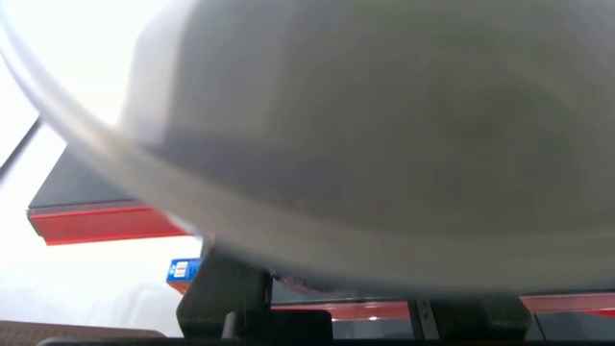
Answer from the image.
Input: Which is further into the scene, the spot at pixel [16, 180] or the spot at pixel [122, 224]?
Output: The spot at pixel [16, 180] sits farther back.
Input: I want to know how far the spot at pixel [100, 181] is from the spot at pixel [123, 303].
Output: They're about 1036mm apart.
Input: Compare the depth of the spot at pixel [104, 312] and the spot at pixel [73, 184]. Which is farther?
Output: The spot at pixel [104, 312] lies farther out.
